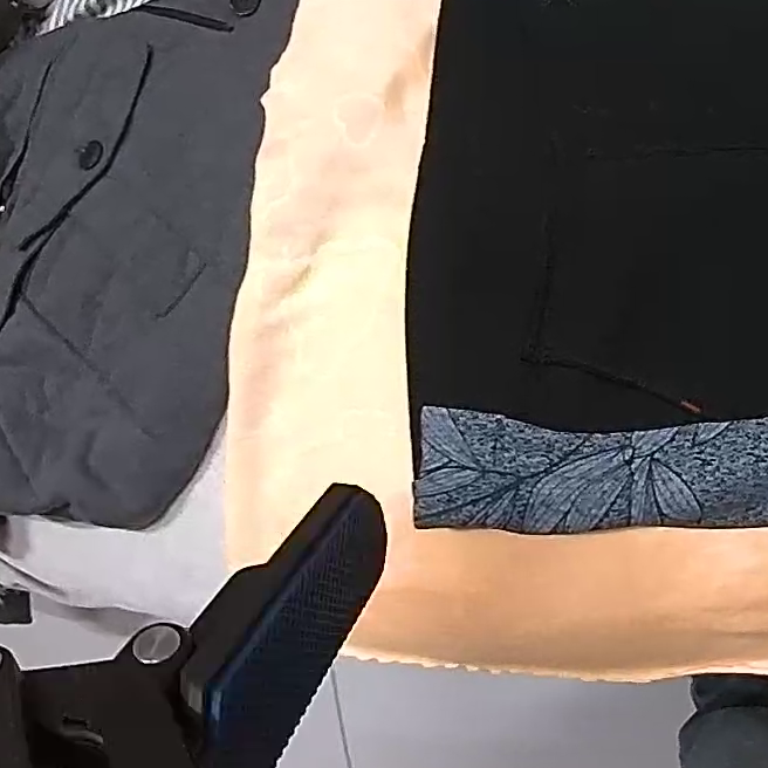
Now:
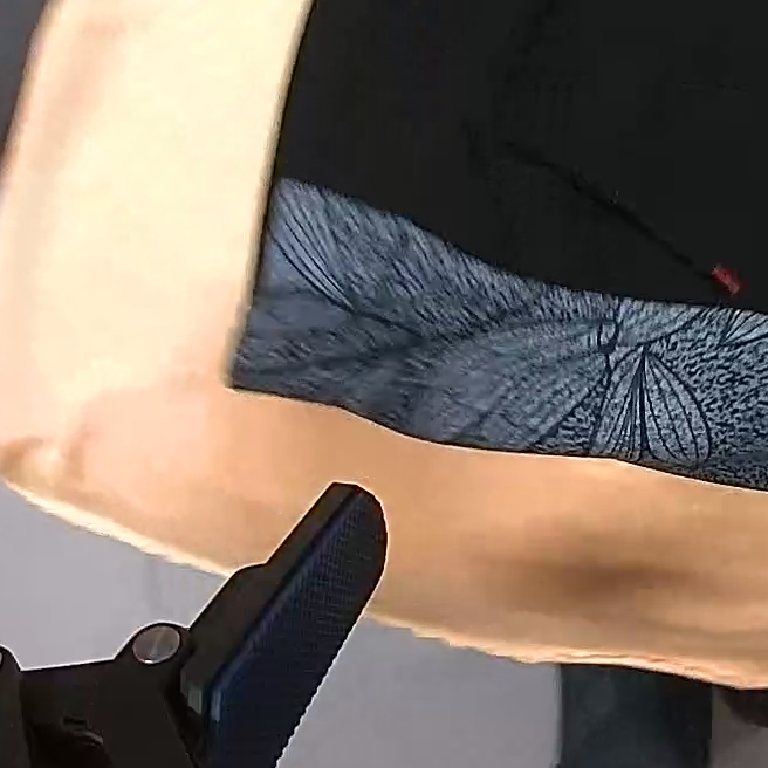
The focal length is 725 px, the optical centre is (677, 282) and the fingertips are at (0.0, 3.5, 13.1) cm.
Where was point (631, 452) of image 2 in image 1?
[654, 518]
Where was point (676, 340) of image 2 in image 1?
[667, 448]
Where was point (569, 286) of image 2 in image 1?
[600, 431]
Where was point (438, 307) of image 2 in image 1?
[528, 458]
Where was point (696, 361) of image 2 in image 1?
[680, 458]
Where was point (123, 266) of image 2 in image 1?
[324, 472]
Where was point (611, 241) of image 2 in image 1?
[619, 402]
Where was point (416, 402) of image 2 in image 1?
[526, 513]
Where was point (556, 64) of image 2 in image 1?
[563, 304]
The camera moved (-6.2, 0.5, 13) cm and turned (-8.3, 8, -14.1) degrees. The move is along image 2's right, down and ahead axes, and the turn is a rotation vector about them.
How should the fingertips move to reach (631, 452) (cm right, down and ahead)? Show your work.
Match in image 1: (654, 518)
Lens distortion: small
With the camera's turn undone = (654, 518) rotated by (8.3, -8, 14.1) degrees = (511, 386)
Disparity in x = 511 - 631 = -120 px
Pixels from centre = 511 - 677 = -166 px
Depth = (focal length * move right - pixels from centre * move ahead) / disparity = (725 * (-6.2) - (-166) * 13) / (-120) = (-4495 - (-2158)) / (-120) = -2337 / (-120) = 19.5 cm
Right of the camera = (x - centre x) * depth / focal length = (631 - 677) * 19.5 / 725 = -1.2 cm
Down from the camera = (y - centre y) * depth / focal length = (452 - 282) * 19.5 / 725 = 4.6 cm
From the fingertips = (right, down, depth) - fingertips = (-1.2, 4.6, 19.5) - (0.0, 3.5, 13.1) = (-1.2, 1.1, 6.4) cm
Would closing now pinch that exact spot? no
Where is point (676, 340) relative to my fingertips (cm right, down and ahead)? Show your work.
Match in image 1: (667, 448)
Lens distortion: small
With the camera's turn undone = (667, 448) rotated by (8.3, -8, 14.1) degrees = (540, 323)
Disparity in x = 540 - 676 = -136 px
Pixels from centre = 540 - 677 = -137 px
Depth = (focal length * move right - pixels from centre * move ahead) / disparity = (725 * (-6.2) - (-137) * 13) / (-136) = (-4495 - (-1781)) / (-136) = -2714 / (-136) = 20.0 cm
Right of the camera = (x - centre x) * depth / focal length = (676 - 677) * 20.0 / 725 = 0.0 cm
Down from the camera = (y - centre y) * depth / focal length = (340 - 282) * 20.0 / 725 = 1.6 cm
From the fingertips = (right, down, depth) - fingertips = (0.0, 1.6, 20.0) - (0.0, 3.5, 13.1) = (0.0, -1.9, 6.9) cm
Would closing now pinch that exact spot? no
